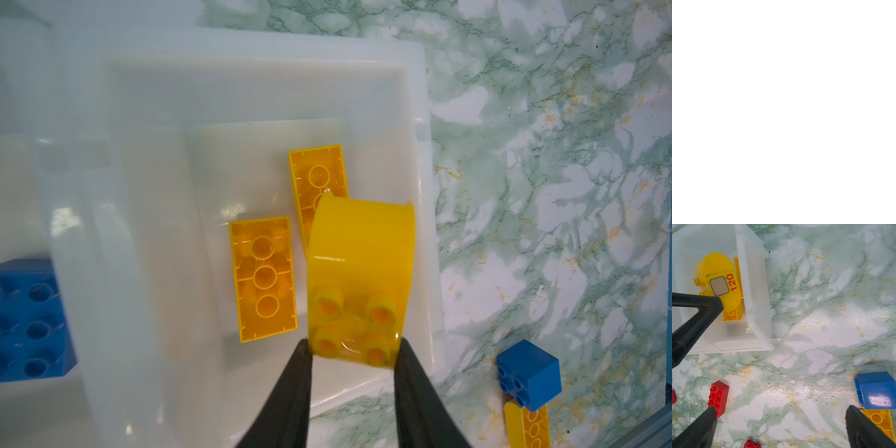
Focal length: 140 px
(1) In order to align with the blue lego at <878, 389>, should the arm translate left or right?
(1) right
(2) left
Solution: (1)
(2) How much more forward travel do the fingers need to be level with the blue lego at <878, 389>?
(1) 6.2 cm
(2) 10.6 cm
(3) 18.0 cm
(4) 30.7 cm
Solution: (1)
